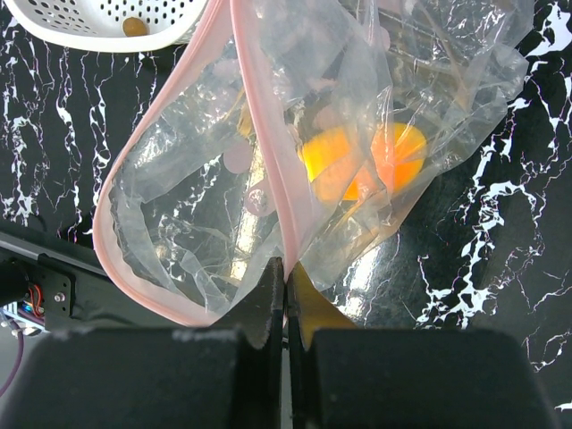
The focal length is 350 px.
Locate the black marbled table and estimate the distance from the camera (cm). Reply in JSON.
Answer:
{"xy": [500, 251], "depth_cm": 34.7}

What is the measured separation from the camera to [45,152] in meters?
0.479

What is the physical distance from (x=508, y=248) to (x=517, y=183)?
0.213 ft

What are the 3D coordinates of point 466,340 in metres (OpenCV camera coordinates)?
(0.017, 0.012, 0.033)

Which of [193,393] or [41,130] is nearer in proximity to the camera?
[193,393]

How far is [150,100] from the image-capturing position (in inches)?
16.44

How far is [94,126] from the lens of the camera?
448 mm

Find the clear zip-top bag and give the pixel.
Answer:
(180, 197)

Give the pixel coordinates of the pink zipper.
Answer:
[260,134]

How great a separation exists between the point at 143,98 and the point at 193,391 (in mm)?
453

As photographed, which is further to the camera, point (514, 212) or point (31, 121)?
point (31, 121)

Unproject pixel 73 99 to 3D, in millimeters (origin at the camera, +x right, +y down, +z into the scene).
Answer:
(-279, -153, 448)

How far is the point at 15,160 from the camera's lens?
1.628ft

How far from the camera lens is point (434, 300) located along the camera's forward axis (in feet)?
1.231

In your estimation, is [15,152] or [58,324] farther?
[58,324]

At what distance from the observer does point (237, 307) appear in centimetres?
9.2

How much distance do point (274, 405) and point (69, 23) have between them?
17.32 inches

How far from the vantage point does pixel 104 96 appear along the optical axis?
1.425 ft

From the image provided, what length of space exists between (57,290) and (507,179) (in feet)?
1.967

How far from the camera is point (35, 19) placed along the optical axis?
335mm
